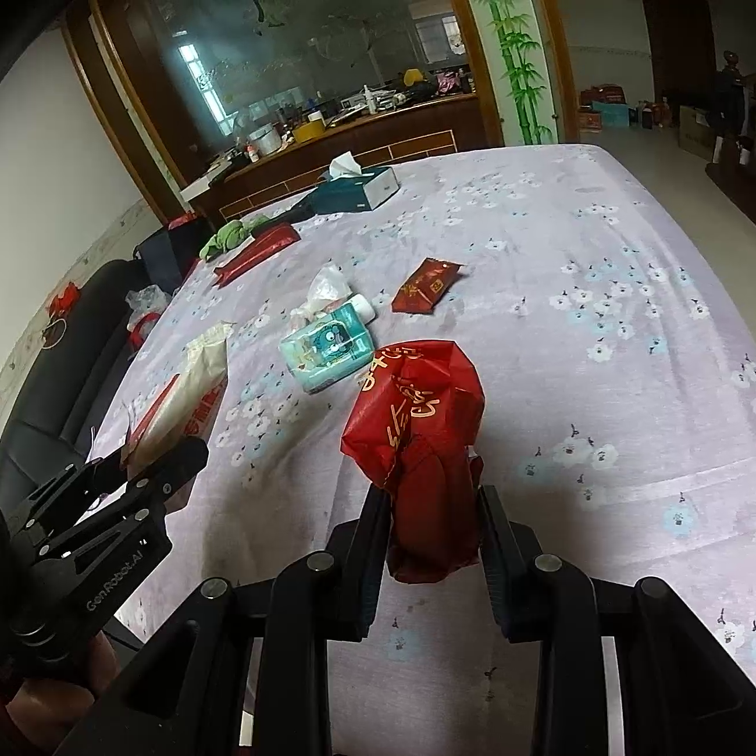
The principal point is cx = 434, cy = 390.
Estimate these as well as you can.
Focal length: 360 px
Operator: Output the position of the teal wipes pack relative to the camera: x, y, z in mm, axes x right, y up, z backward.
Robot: (-90, 47, -310)
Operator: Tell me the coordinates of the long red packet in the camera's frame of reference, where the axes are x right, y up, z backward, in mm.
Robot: (-308, 280, -552)
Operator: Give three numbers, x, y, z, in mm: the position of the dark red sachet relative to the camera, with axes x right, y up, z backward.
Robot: (-1, 112, -330)
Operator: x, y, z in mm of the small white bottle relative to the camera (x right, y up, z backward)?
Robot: (-67, 95, -340)
